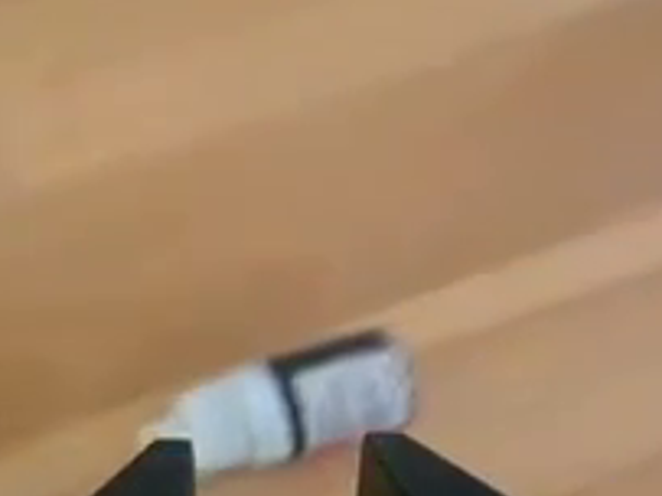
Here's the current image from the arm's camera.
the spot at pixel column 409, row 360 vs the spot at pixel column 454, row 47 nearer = the spot at pixel column 409, row 360
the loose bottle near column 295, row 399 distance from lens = 19.6 centimetres
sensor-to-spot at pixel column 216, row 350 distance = 20.8 centimetres
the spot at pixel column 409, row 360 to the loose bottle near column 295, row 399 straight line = 3.1 centimetres
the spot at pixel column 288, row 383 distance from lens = 19.7 centimetres
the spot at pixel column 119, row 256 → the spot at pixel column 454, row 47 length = 9.4 centimetres
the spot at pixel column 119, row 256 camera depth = 21.0 centimetres
